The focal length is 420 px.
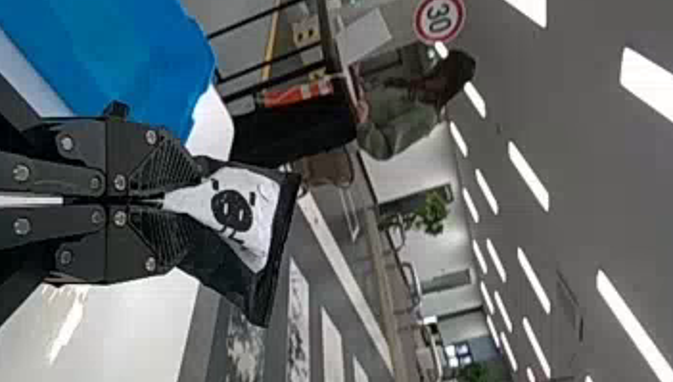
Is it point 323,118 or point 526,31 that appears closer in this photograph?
point 323,118

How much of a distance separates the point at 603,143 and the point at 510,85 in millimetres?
1763

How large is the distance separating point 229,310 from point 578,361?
4.723 m

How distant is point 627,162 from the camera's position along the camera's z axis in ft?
10.239

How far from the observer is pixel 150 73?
63.1 centimetres

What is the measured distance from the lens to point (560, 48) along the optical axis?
359.8 centimetres

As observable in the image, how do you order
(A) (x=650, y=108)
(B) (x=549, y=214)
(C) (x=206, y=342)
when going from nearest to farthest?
1. (C) (x=206, y=342)
2. (A) (x=650, y=108)
3. (B) (x=549, y=214)

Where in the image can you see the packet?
[275,248]

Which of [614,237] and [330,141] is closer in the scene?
[330,141]

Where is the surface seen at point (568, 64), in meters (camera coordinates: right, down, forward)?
(1.967, -1.075, 3.550)

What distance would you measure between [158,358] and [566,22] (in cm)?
390.5

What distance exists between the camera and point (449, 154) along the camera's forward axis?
25.580ft

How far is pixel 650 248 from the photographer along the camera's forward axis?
3120 millimetres

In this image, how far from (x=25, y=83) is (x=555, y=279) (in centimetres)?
572.5

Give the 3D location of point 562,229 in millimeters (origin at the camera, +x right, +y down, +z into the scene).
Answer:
(2490, 424, 4584)

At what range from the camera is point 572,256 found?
4.540 m

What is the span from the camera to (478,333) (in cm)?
756.2

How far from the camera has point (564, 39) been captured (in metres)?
3.506
